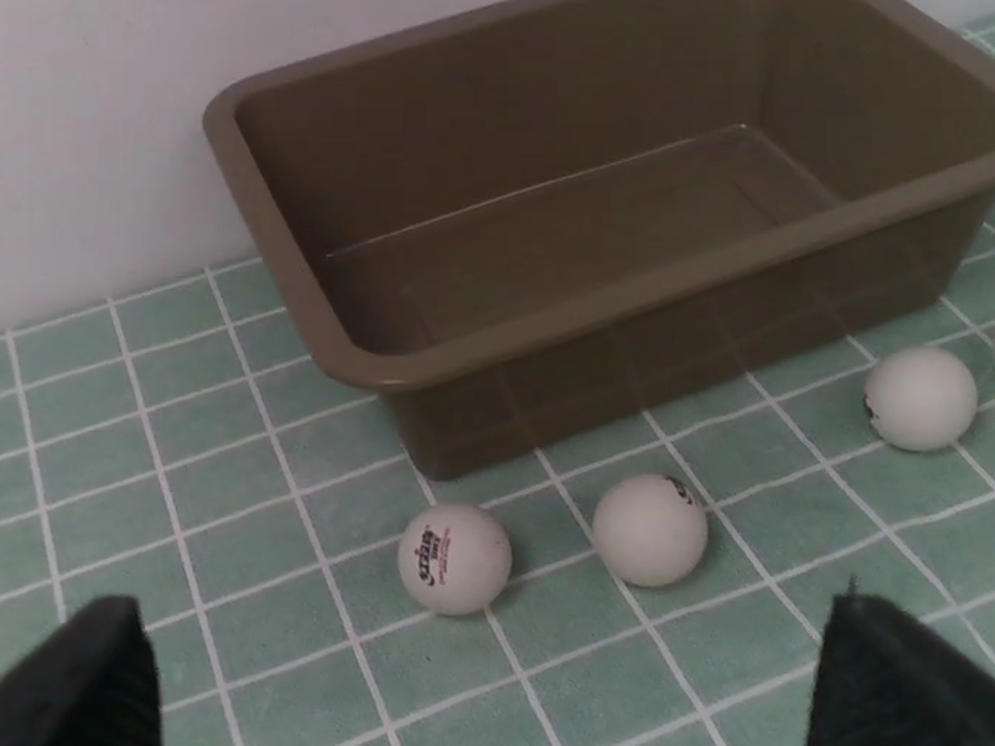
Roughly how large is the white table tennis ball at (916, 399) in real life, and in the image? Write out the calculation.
Real size ~ 3.9 cm
Edge pixels: (865, 399), (976, 399)
Apparent size = 976 - 865 = 111 px
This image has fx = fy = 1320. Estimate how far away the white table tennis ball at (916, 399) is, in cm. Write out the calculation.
Distance = focal length * real size / apparent size = 1320 * 3.9 / 111 = 46.4 cm
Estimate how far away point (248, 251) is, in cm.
65.0
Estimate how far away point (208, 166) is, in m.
0.62
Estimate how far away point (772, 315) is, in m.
0.51
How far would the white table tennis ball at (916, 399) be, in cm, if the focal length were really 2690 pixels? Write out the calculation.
Distance = focal length * real size / apparent size = 2690 * 3.9 / 111 = 94.5 cm
